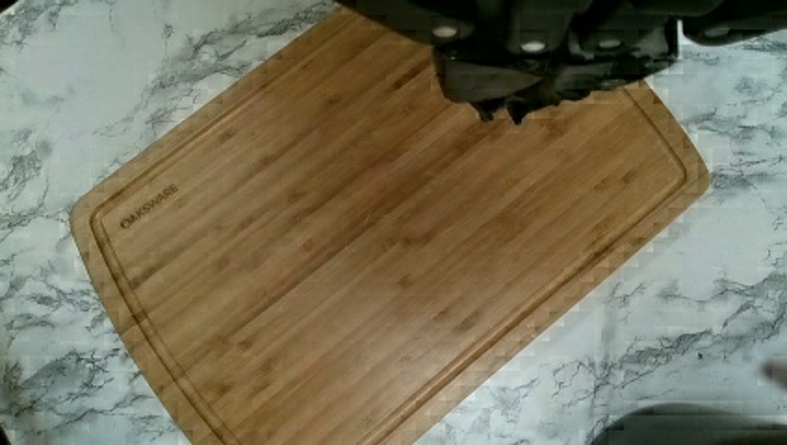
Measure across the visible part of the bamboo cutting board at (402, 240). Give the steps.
True span: about 29.4 cm
Edges: (267, 60), (498, 367)
Span in pixels = sqrt((498 - 267)^2 + (367 - 60)^2) = 384 px
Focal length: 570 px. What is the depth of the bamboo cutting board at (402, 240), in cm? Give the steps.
Depth = focal length * true span / span in pixels = 570 * 29.4 / 384 = 43.6 cm
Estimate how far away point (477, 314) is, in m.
0.409
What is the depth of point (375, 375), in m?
0.404
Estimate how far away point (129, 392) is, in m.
0.413
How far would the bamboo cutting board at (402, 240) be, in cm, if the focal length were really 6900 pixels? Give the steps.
Depth = focal length * true span / span in pixels = 6900 * 29.4 / 384 = 528.3 cm
